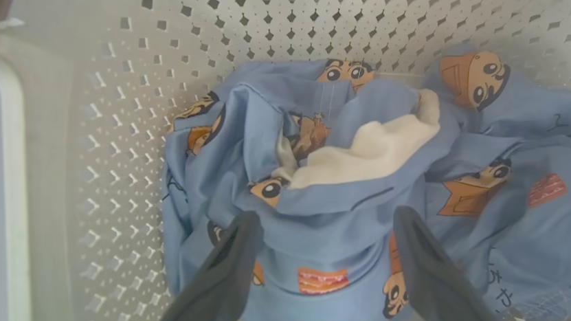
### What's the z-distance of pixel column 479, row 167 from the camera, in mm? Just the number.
172

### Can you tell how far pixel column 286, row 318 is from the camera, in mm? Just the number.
144

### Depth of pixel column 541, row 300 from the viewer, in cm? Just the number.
14.6

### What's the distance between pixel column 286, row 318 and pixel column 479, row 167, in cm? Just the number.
12.6

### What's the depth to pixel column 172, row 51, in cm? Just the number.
16.0

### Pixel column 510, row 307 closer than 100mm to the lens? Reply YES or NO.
NO

